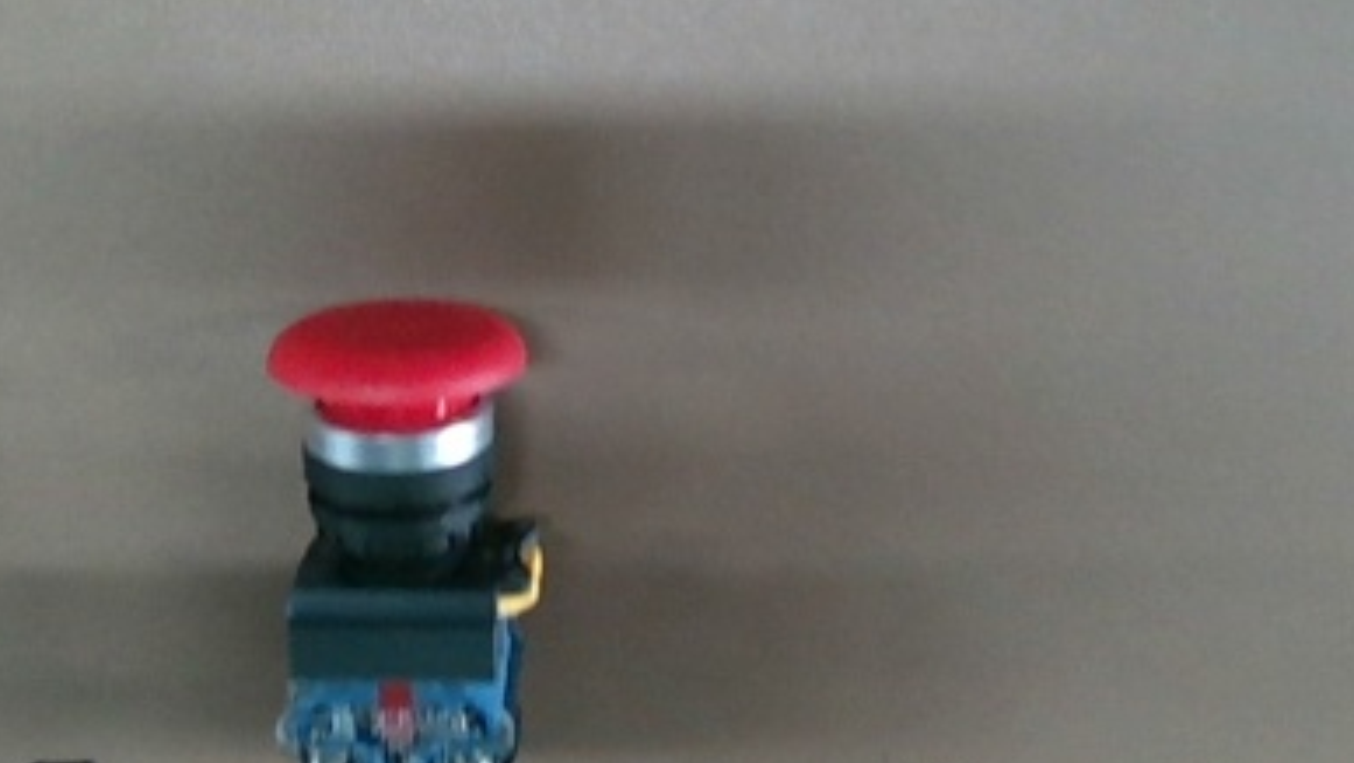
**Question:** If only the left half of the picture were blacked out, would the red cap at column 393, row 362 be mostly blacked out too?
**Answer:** Yes.

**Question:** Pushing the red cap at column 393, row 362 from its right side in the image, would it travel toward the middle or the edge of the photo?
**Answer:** The edge.

